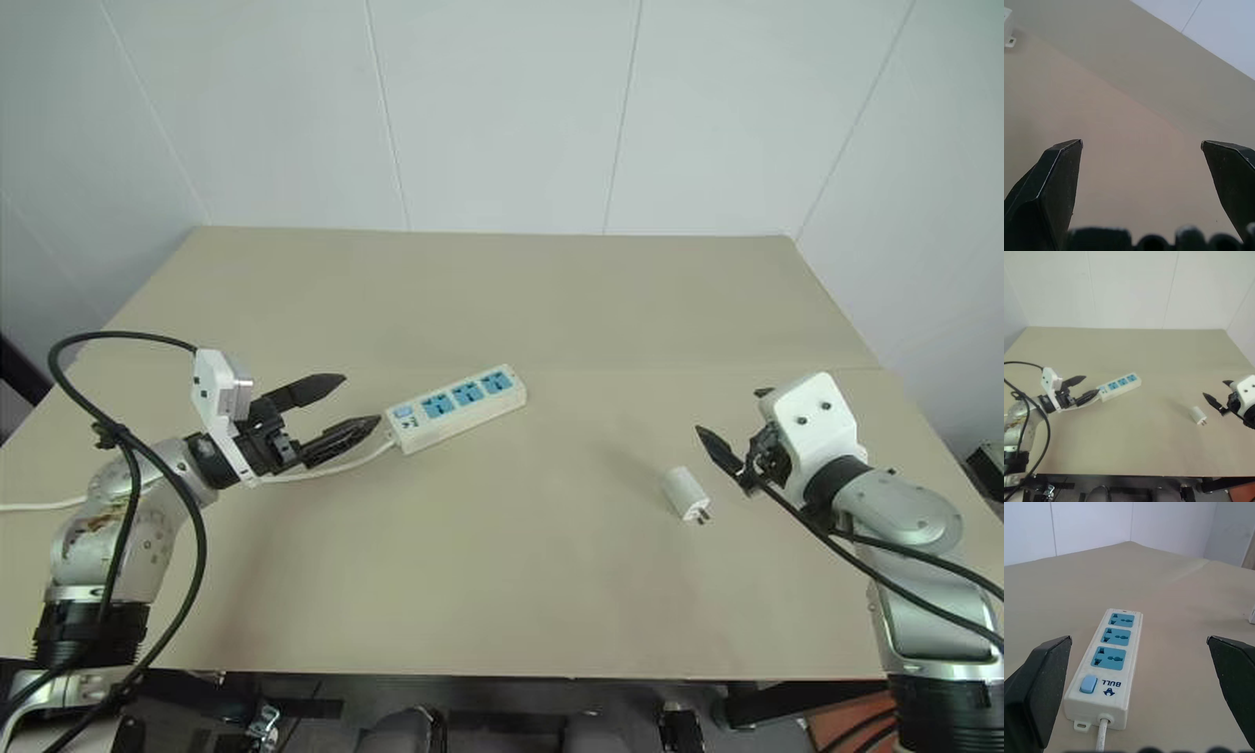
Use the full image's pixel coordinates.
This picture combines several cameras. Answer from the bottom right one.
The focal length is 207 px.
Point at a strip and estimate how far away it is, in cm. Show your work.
Pixel: (1107, 669)
Edge pixels: (1074, 674), (1131, 683)
Apparent size = √((1131 − 1074)² + (683 − 674)²) = 58 px
Actual size ≈ 5.3 cm
Depth = focal length × actual size ÷ apparent size = 207 × 5.3 ÷ 58 = 18.9 cm
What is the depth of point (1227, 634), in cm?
32.9
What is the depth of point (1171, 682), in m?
0.237
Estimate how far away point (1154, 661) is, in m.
0.267
